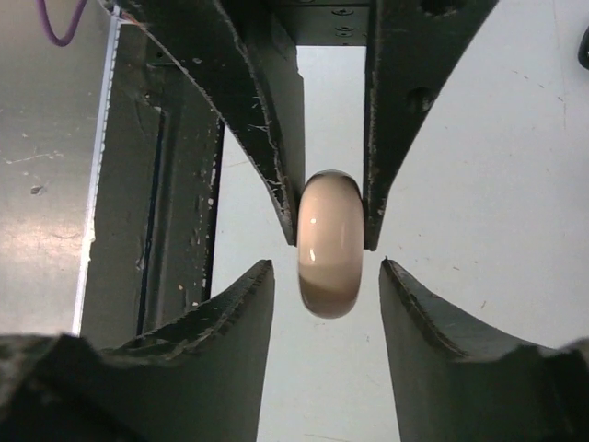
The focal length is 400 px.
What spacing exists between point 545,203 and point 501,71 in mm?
125

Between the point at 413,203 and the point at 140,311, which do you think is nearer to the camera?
the point at 413,203

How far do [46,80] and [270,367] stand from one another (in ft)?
1.223

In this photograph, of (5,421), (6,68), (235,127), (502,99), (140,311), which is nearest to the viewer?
(5,421)

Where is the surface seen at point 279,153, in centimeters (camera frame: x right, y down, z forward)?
(-0.4, -2.1, 12.3)

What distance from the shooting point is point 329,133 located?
0.367 meters

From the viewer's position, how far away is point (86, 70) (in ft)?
1.393

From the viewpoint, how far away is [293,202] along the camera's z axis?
143 mm

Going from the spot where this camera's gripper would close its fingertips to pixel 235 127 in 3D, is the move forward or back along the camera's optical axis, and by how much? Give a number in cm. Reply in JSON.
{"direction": "back", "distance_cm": 3.4}

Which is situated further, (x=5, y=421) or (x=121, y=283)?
(x=121, y=283)

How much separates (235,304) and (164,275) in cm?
30.1

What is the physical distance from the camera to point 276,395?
34.9 cm

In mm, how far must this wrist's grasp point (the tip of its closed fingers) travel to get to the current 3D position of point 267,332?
33

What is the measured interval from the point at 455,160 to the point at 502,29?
13.1 cm

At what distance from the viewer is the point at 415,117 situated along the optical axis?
4.06 inches

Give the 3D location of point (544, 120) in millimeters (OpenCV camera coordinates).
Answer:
(219, -89, 328)

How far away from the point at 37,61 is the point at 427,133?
0.410 meters

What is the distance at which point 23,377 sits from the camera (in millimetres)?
35

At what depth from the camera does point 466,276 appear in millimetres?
327

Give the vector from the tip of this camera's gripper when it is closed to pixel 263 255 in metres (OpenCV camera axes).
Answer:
(-0.040, 0.014, 0.218)

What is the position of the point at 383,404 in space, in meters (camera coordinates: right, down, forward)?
(0.076, 0.156, 0.329)

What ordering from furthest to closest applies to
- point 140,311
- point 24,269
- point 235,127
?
point 24,269 → point 140,311 → point 235,127

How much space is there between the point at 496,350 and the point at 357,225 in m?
0.072

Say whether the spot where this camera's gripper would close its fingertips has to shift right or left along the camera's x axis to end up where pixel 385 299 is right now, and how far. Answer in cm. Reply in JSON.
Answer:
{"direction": "right", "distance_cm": 1.9}

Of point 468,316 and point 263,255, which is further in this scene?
point 263,255

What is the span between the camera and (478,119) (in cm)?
34.0

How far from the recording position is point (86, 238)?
0.401 m
